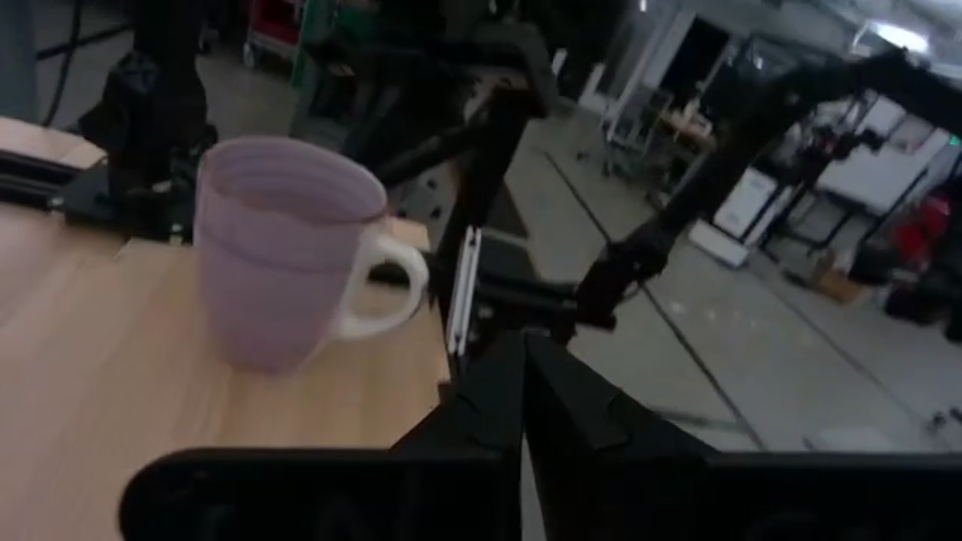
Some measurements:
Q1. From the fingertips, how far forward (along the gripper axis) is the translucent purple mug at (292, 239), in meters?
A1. 0.108

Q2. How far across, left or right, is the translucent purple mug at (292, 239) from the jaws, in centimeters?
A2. left by 9.5

